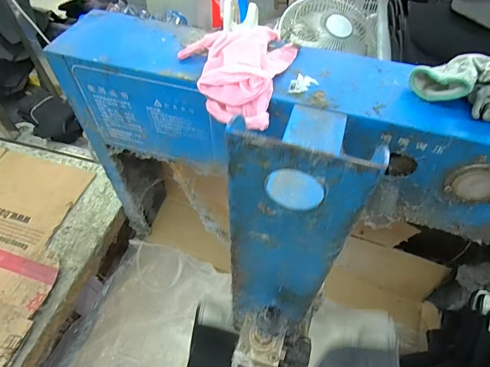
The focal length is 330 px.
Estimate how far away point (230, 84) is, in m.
0.352
